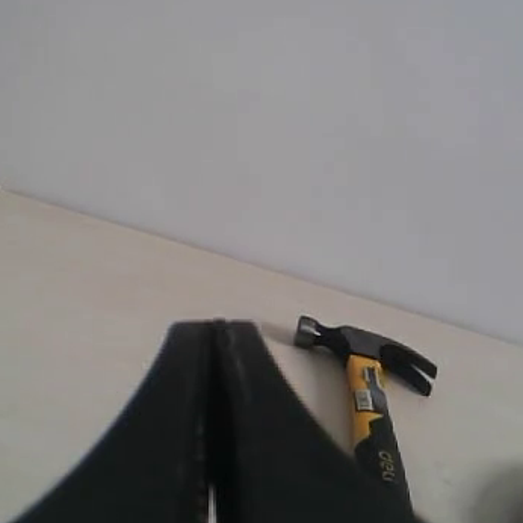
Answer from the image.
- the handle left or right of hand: right
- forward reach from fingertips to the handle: 27.6 cm
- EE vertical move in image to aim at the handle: down
